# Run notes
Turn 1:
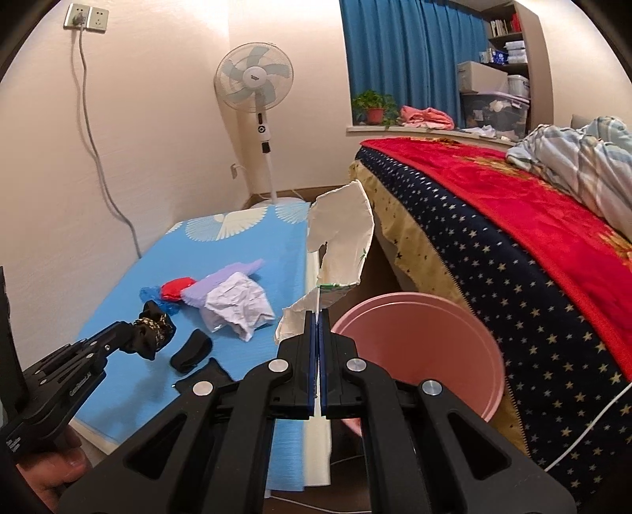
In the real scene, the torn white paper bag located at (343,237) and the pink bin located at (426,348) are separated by 13 inches, point to point.
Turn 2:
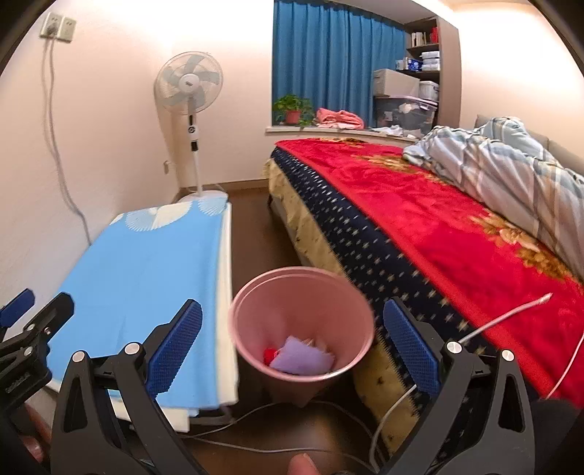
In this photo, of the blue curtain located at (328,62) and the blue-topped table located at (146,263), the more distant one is the blue curtain.
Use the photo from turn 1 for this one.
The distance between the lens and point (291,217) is 25 inches.
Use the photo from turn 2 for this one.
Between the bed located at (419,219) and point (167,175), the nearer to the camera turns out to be the bed located at (419,219).
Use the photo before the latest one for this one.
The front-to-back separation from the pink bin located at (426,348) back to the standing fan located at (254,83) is 25 inches.
